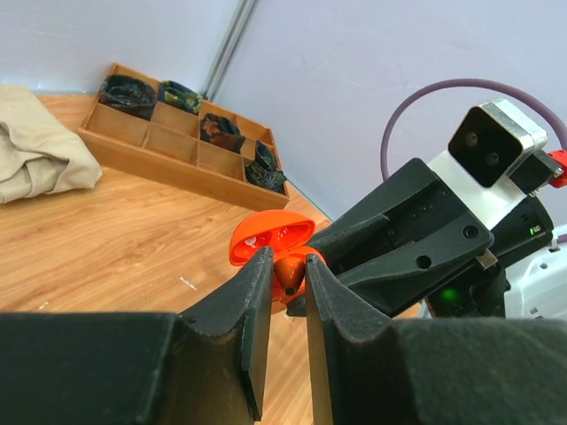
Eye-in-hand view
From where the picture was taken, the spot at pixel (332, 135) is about 31.4 inches away.
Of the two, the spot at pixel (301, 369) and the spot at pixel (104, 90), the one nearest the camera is the spot at pixel (301, 369).
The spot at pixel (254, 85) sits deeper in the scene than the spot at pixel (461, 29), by 9.6 inches.
